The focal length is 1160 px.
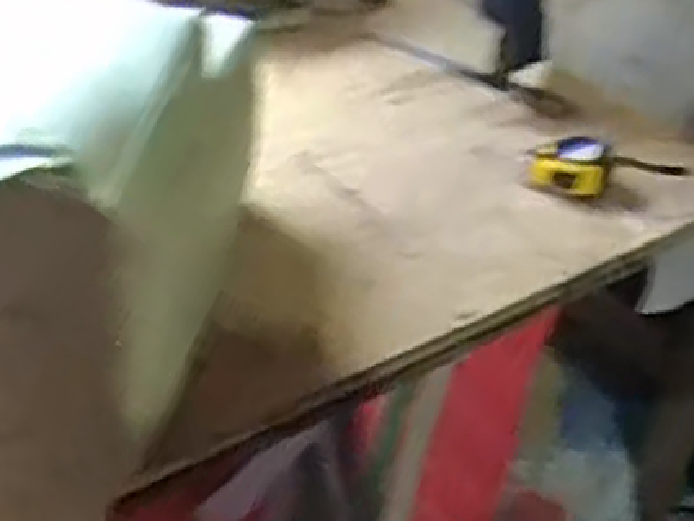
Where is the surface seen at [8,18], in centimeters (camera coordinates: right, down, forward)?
(-25.2, -18.0, 85.0)

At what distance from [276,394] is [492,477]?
0.517 m

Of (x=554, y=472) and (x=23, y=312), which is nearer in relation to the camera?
(x=23, y=312)

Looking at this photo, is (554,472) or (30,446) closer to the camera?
(30,446)

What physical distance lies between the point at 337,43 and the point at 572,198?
0.358 m

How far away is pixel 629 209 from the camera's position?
1.140 metres

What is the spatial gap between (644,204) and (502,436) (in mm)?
339

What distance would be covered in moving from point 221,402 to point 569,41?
0.852 meters

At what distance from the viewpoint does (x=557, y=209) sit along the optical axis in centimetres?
115.1

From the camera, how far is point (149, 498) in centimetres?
92.2

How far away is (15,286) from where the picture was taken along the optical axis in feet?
1.852

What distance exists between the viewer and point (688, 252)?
117.8 cm

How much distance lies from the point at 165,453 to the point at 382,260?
286 millimetres

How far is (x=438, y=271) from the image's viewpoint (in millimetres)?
1043

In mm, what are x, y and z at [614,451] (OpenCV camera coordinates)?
(400, 283, 1761)

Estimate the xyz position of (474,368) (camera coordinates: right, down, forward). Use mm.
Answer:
(137, 114, 1259)

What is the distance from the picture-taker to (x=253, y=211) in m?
1.065

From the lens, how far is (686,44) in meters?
1.492

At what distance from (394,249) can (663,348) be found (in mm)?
706

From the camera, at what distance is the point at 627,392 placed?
1.700 metres
